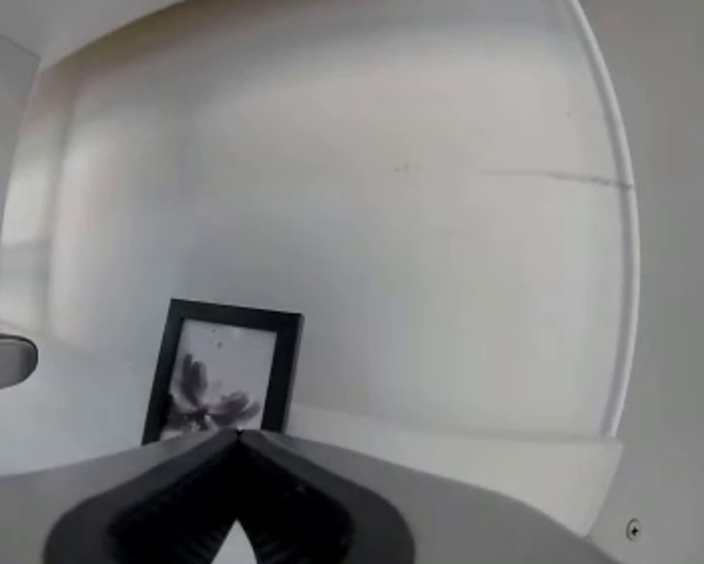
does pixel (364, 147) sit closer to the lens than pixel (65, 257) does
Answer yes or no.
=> yes
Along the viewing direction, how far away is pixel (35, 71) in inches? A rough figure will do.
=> about 9 inches
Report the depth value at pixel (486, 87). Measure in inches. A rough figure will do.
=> about 10 inches
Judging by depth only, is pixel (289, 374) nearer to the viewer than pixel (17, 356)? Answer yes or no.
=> no
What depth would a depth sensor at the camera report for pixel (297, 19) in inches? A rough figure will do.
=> about 11 inches
